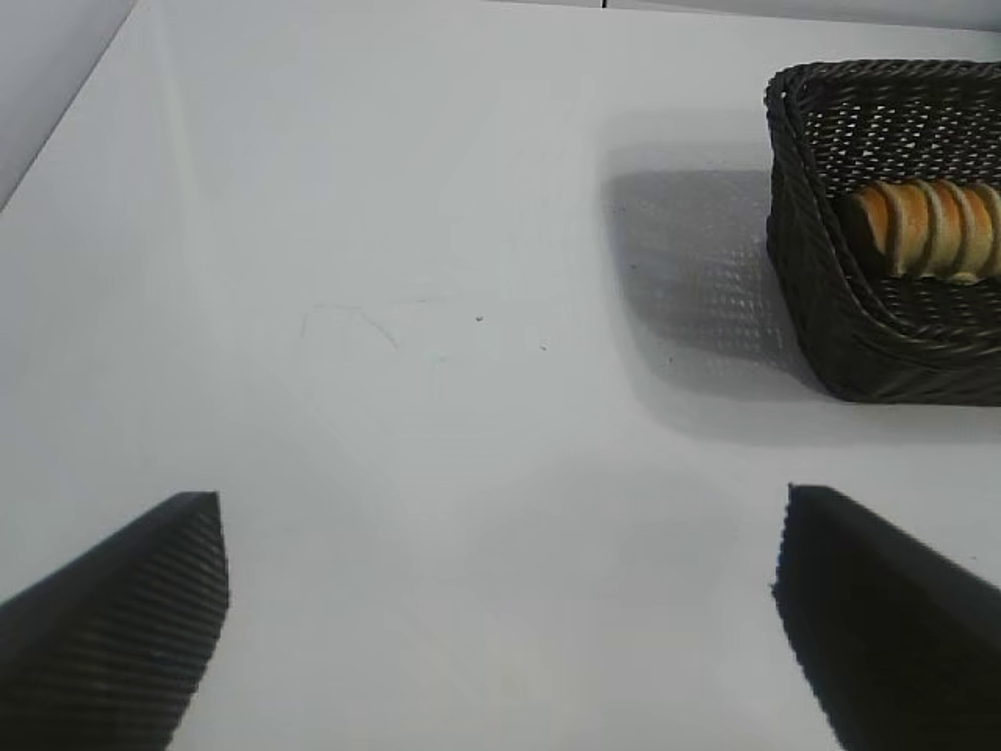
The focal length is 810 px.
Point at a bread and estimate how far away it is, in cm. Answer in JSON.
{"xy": [928, 227], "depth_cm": 49.2}
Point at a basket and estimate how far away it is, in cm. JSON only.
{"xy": [814, 299], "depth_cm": 44.5}
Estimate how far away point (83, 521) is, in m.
0.400
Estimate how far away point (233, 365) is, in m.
0.465
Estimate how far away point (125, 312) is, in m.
0.486
